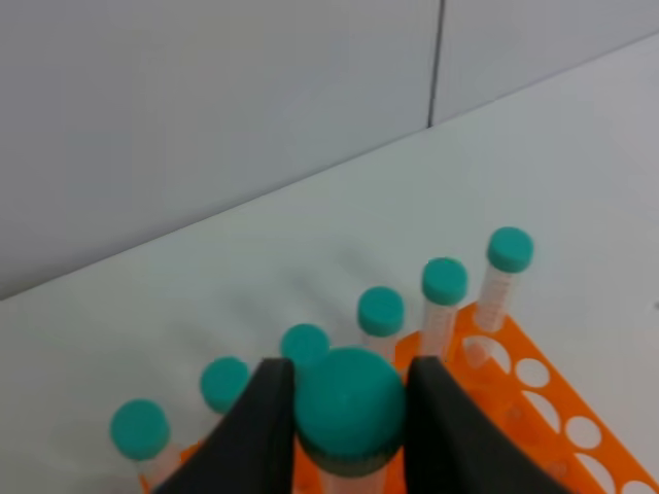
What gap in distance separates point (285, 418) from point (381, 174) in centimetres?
40.1

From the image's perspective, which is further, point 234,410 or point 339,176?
point 339,176

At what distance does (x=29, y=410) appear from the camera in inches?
13.85

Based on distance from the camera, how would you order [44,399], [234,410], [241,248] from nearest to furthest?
[234,410]
[44,399]
[241,248]

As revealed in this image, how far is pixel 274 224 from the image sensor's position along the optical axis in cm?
45.3

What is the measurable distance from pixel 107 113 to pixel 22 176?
60mm

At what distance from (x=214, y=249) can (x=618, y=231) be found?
0.293 m

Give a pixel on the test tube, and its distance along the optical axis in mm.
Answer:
(351, 402), 111 mm

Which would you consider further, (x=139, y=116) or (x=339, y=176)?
(x=339, y=176)

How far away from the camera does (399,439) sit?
0.361ft

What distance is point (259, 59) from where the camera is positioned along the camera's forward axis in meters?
0.386

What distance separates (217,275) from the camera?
421 millimetres

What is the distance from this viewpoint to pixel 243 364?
0.249 metres

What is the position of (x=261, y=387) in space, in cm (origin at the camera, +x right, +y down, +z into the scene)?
(-1.3, 2.3, 10.6)

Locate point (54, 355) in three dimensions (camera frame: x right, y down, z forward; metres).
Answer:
(-0.167, 0.063, 0.376)

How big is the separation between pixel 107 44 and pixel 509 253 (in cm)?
22.9

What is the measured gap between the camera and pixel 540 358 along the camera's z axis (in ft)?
1.084

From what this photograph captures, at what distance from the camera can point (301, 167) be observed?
18.83 inches
